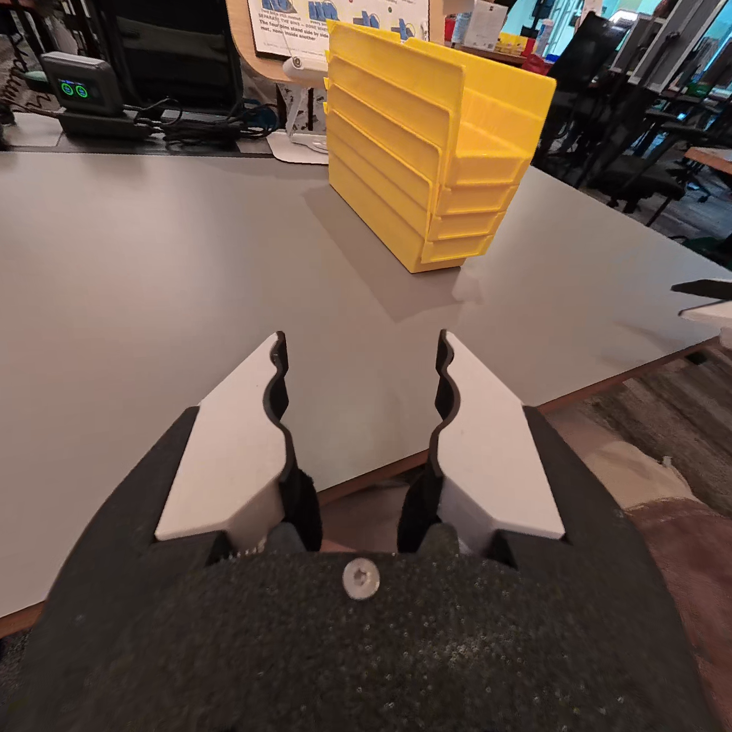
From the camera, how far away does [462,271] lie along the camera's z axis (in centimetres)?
38.8

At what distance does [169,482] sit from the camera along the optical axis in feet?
0.226

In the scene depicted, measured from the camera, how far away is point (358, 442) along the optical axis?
0.710 feet

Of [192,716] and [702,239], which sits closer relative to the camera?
[192,716]

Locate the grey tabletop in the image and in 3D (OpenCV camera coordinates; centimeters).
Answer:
[158, 257], at (-21.4, -11.2, 31.7)

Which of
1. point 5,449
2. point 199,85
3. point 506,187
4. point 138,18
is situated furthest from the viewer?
point 199,85

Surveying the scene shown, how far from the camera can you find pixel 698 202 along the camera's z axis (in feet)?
10.899

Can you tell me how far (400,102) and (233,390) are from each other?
33.3cm

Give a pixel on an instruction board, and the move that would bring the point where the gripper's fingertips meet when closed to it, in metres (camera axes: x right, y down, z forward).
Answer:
[277, 36], offset (-0.120, -0.432, 0.263)

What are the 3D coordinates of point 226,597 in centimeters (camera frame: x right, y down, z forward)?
(-2.2, 3.6, 4.7)

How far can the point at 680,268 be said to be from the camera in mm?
490

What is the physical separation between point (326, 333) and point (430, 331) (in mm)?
103

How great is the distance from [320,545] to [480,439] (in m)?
0.147

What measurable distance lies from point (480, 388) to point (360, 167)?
39.5cm

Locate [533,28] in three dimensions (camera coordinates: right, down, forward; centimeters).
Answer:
(200.1, -403.6, 367.6)

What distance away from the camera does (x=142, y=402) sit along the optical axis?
213mm

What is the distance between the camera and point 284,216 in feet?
1.357

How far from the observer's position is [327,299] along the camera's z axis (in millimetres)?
314

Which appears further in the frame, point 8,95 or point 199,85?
point 8,95
